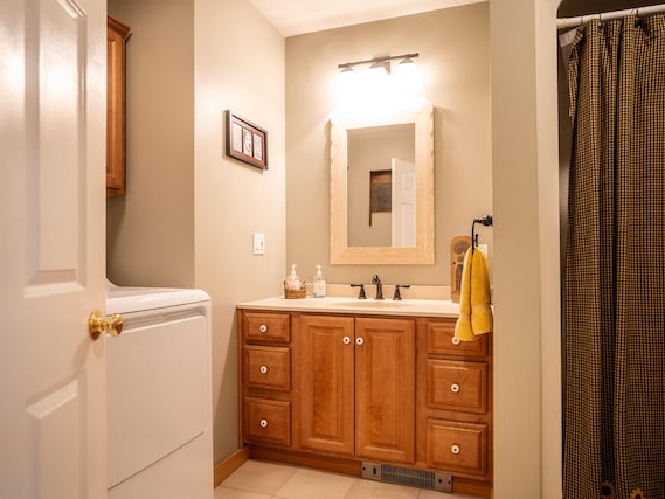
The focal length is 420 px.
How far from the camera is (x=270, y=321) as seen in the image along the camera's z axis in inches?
91.4

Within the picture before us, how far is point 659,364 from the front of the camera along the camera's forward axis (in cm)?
135

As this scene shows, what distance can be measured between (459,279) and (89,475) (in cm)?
198

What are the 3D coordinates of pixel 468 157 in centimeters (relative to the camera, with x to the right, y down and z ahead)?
(82, -56, 256)

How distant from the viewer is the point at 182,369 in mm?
1647

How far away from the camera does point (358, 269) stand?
2.79m

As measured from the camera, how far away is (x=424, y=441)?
2052mm

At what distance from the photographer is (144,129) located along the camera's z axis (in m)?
2.12

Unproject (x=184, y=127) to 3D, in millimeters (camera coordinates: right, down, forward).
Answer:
(-706, -579, 2033)

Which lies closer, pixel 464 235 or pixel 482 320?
pixel 482 320

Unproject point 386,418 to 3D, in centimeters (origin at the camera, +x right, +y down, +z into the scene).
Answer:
(27, 85, 211)

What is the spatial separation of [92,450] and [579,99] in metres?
1.73

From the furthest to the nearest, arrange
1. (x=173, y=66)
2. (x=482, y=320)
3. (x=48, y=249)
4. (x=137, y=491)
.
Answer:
(x=173, y=66) → (x=482, y=320) → (x=137, y=491) → (x=48, y=249)

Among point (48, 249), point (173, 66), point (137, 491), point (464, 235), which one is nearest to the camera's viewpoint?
point (48, 249)

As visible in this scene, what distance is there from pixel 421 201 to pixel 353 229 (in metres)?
0.48

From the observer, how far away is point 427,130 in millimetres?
2609

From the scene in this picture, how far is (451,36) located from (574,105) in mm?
1410

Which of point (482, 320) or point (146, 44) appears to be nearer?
point (482, 320)

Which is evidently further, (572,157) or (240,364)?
(240,364)

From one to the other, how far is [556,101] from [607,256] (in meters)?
0.56

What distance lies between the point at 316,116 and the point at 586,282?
6.70ft

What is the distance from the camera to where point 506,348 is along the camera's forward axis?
1.50 meters

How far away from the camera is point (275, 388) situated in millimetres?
2318
